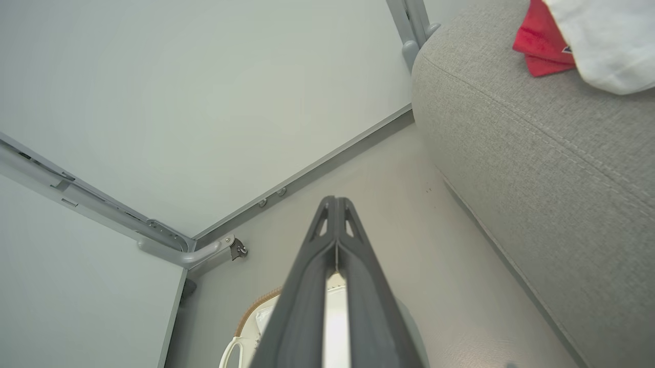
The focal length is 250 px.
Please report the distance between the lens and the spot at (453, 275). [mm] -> The camera is 468 millimeters from the spot at (453, 275).
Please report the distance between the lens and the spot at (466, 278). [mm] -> The camera is 453 millimeters from the spot at (466, 278).
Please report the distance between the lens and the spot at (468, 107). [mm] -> The camera is 276 millimeters from the spot at (468, 107).
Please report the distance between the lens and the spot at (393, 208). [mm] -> The camera is 632 millimeters from the spot at (393, 208).
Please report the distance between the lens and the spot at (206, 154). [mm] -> The camera is 727 millimeters from the spot at (206, 154).
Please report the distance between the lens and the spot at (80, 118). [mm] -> The camera is 602 millimeters from the spot at (80, 118).
